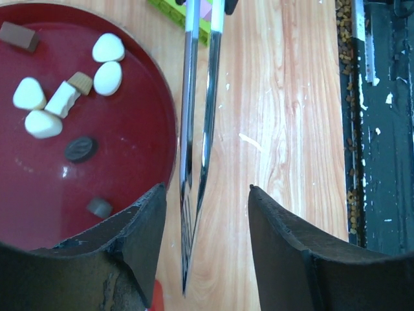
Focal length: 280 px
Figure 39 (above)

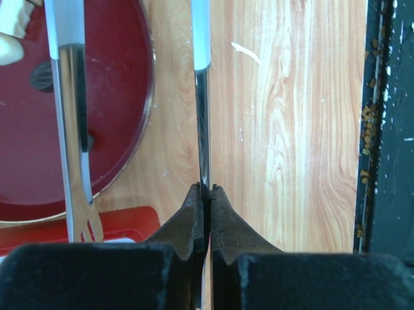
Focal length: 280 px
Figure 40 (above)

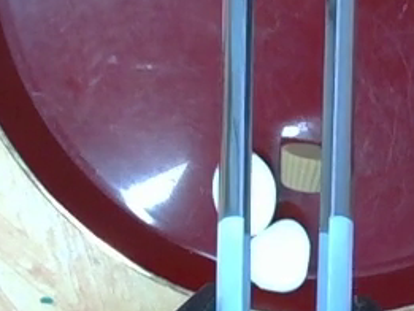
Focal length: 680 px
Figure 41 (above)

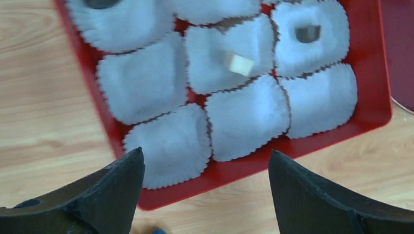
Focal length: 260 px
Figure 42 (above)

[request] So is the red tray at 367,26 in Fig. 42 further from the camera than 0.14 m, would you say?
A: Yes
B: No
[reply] A: Yes
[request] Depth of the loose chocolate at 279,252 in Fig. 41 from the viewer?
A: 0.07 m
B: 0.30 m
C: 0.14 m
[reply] B: 0.30 m
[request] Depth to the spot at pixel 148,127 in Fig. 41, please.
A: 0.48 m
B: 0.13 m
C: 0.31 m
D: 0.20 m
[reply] C: 0.31 m
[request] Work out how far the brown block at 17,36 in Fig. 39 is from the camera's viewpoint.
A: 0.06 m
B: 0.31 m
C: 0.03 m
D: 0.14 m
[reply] B: 0.31 m
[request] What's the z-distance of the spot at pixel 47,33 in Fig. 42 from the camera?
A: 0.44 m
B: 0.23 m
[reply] B: 0.23 m
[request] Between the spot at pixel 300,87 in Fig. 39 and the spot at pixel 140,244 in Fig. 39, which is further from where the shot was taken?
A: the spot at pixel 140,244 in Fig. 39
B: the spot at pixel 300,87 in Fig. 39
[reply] B: the spot at pixel 300,87 in Fig. 39
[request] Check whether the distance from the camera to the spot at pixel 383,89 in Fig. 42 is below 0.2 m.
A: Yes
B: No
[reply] B: No
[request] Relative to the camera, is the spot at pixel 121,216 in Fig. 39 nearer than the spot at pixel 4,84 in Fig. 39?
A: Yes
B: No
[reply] A: Yes
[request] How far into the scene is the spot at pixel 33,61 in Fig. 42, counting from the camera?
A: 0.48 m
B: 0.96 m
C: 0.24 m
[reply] C: 0.24 m
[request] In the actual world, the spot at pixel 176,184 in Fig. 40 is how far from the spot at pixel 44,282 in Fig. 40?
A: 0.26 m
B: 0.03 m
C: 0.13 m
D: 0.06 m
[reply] A: 0.26 m
